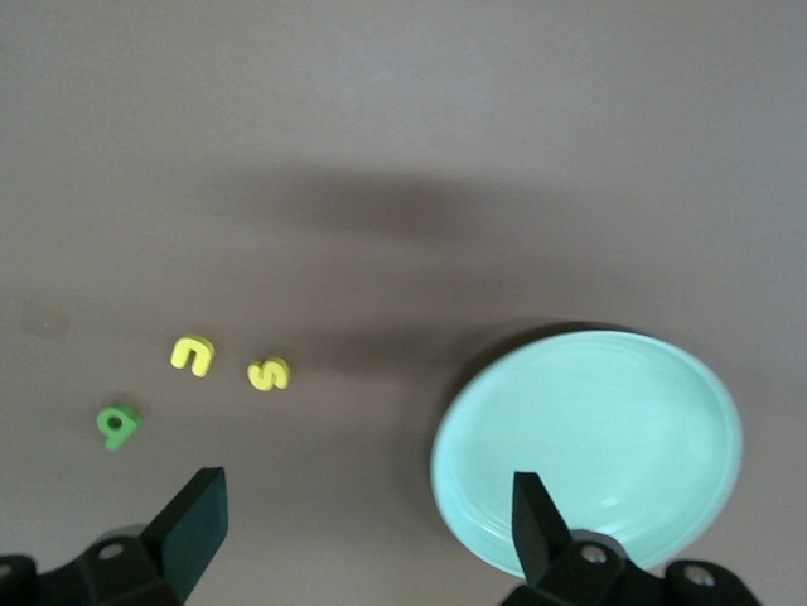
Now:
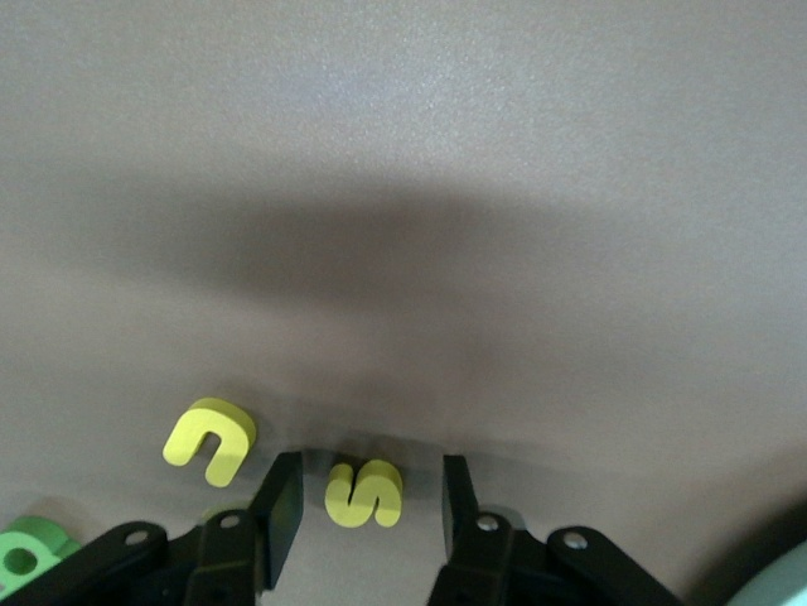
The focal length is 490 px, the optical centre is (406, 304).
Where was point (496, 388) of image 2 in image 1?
[321, 314]
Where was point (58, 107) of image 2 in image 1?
[102, 210]
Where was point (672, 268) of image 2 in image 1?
[391, 247]
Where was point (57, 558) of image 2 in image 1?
[133, 422]
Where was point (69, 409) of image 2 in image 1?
[126, 347]
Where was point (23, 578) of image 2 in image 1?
[116, 433]
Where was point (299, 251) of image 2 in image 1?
[217, 261]
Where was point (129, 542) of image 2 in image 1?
on the gripper
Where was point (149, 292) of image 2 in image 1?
[153, 287]
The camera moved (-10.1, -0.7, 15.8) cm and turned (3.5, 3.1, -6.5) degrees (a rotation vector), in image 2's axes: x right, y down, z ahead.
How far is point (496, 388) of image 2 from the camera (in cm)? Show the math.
Match in image 1: (321, 314)
Lens distortion: small
With the camera's turn undone = (321, 314) rotated by (-3.5, -3.1, 6.5) degrees = (291, 333)
Shift in x = 291 - 496 = -205 px
Pixels from centre = 291 - 406 = -115 px
Depth = (focal length · move right - pixels from centre · move ahead) / shift = (490 · (-10.1) - (-115) · 15.8) / (-205) = (-4949 - (-1817)) / (-205) = -3132 / (-205) = 15.3 cm
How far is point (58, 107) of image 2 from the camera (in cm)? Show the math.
Match in image 1: (102, 210)
Lens distortion: small
With the camera's turn undone = (102, 210) rotated by (-3.5, -3.1, 6.5) degrees = (79, 202)
Shift in y = 202 - 107 = 95 px
Pixels from centre = 202 - 304 = -102 px
Depth = (focal length · move down - pixels from centre · move ahead) / shift = (490 · (-0.7) - (-102) · 15.8) / 95 = (-343 - (-1611.6)) / 95 = 1268.6 / 95 = 13.4 cm
